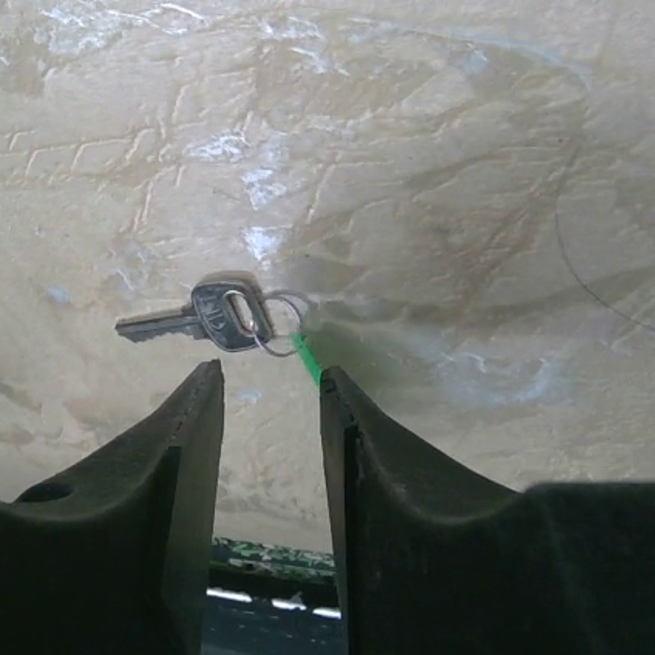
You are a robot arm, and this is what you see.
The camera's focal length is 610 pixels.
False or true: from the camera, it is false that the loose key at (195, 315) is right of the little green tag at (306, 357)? true
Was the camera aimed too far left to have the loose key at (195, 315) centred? no
